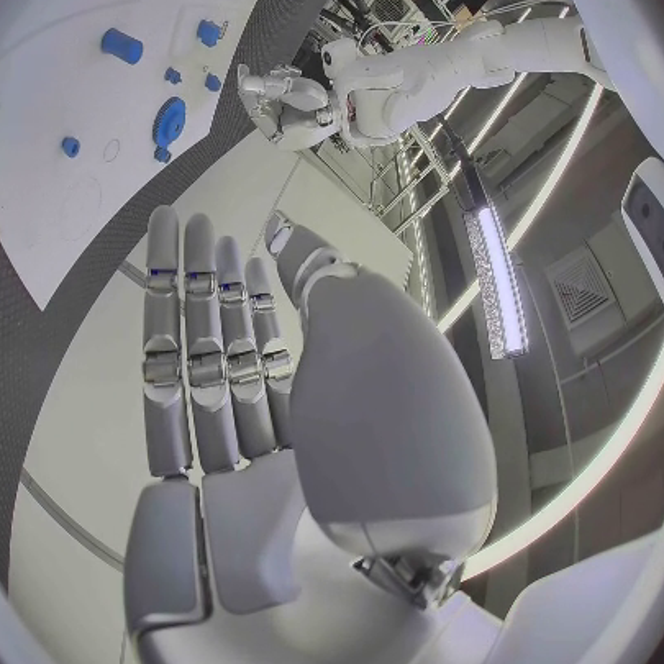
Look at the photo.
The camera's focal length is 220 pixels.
The spot at pixel 171,100 and the spot at pixel 502,333: distance?
Options: 0.37 m | 0.78 m
0.78 m
Compare the depth of the spot at pixel 171,100 and the spot at pixel 464,327; which is closer to the camera?
Options: the spot at pixel 464,327 | the spot at pixel 171,100
the spot at pixel 171,100
If I'm looking through this camera, how far away is the spot at pixel 456,292?
Options: 2.32 m | 4.27 m
2.32 m
Is the spot at pixel 474,320 in front of the spot at pixel 295,168, as seen from the camera?
Options: No | Yes
No
